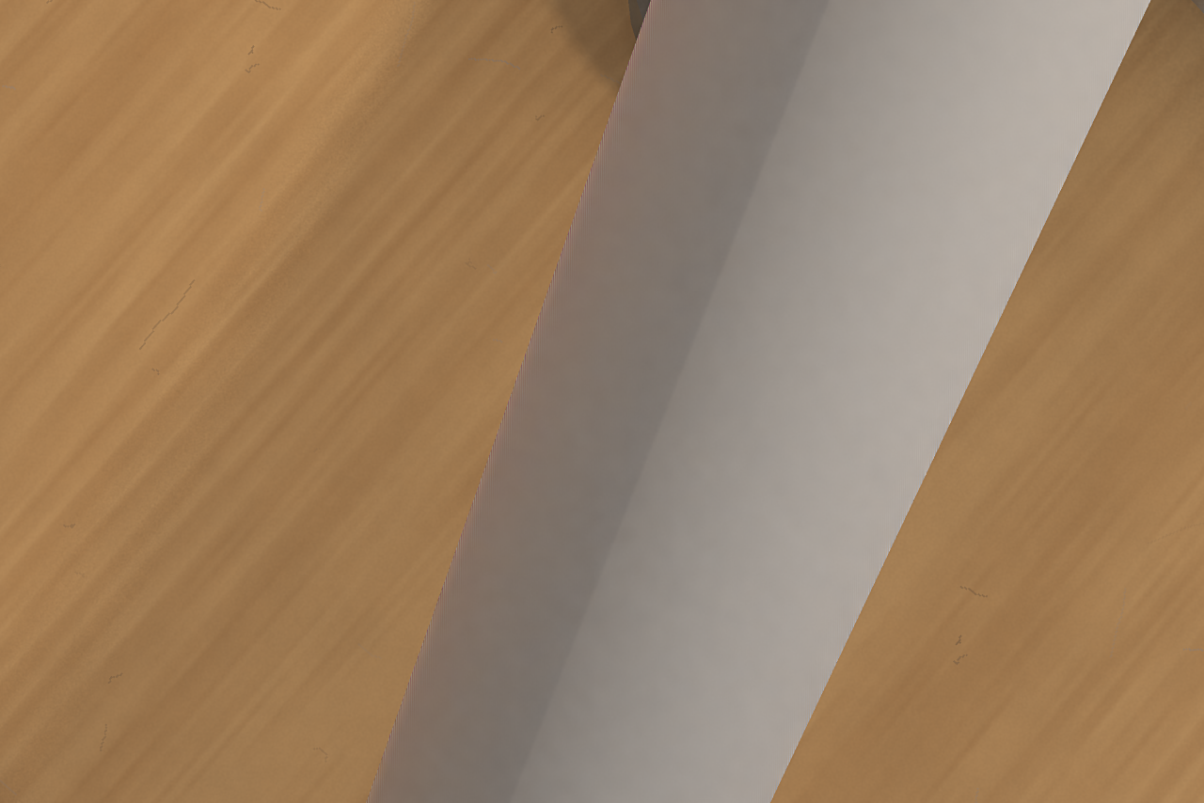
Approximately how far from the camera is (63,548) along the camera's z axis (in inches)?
28.55

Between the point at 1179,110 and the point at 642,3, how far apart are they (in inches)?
5.26

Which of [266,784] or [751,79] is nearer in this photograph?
[751,79]

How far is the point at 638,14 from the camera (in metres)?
0.723

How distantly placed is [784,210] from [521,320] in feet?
1.105

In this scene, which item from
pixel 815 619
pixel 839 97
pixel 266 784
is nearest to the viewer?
pixel 839 97

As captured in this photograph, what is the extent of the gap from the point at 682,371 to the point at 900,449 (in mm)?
35

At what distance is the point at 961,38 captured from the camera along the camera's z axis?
382 millimetres

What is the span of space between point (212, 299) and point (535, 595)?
298 millimetres

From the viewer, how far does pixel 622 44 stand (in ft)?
2.453

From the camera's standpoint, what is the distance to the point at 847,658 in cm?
72.2

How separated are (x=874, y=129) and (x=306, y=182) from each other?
0.365m

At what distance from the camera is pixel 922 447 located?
1.432 feet

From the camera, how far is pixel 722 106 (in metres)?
0.400

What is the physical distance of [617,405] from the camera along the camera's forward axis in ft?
1.412

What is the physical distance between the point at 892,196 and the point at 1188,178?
1.186ft

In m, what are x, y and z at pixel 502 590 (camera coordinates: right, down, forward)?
(-0.015, 0.028, 0.459)

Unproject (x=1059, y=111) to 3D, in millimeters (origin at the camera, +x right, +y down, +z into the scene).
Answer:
(58, -37, 398)

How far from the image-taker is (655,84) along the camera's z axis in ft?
1.351

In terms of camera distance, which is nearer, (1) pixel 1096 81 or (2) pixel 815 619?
(1) pixel 1096 81

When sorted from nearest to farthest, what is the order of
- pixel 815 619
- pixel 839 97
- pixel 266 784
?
pixel 839 97, pixel 815 619, pixel 266 784

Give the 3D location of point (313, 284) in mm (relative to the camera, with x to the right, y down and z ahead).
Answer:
(-68, -28, 737)
